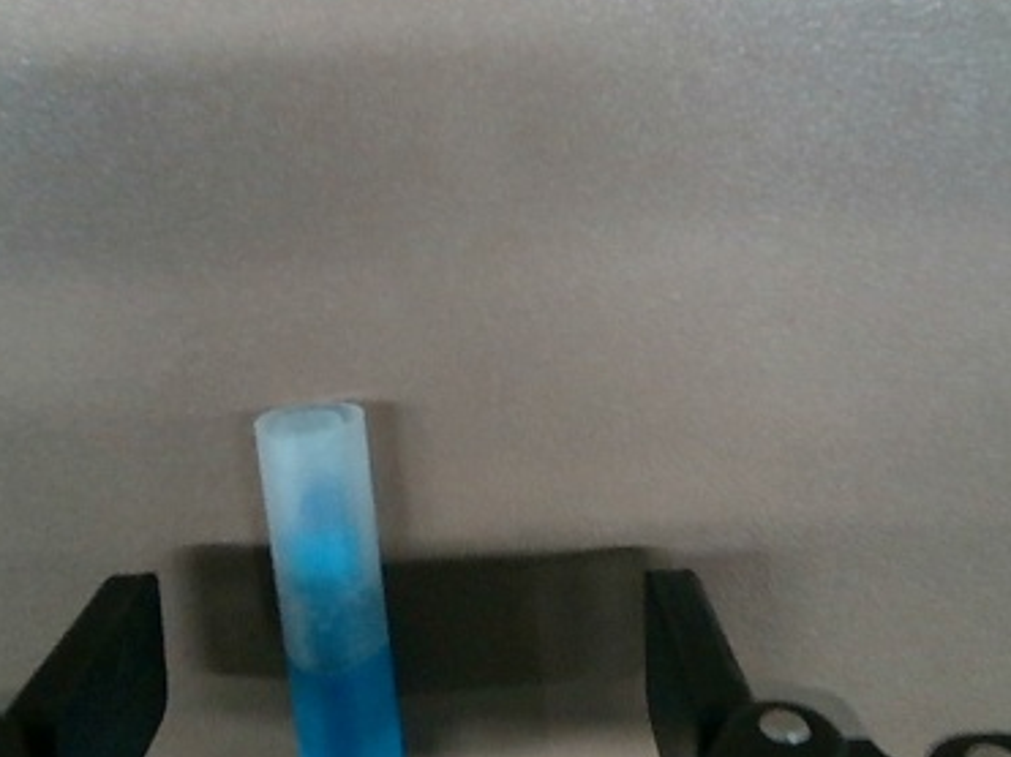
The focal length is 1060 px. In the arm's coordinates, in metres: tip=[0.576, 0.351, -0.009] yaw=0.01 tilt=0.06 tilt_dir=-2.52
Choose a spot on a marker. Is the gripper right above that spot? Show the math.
Marker: pixel (331, 660)
Going straight down, the gripper lands at: (402, 608)
Gap right in the image ≈ -0.008 m
Gap up in the image ≈ 0.001 m
Image right, in the arm's axes = (cos(yaw), sin(yaw)) = (cos(0.01), sin(0.01)) = (1.000, 0.010)
Image up, in the arm's axes = (-sin(yaw), cos(yaw)) = (-0.010, 1.000)
Move = gap right × image right + gap up × image up = -0.008 × (1.000, 0.010) + 0.001 × (-0.010, 1.000) = (-0.008, 0.001) m
Goal = tip + move = (0.576, 0.351) + (-0.008, 0.001) = (0.568, 0.352) m
Length of the move = √((-0.008)² + 0.001²) = 0.008 m
Lined up (within 0.02 m)? 0.008 < 0.02, so yes
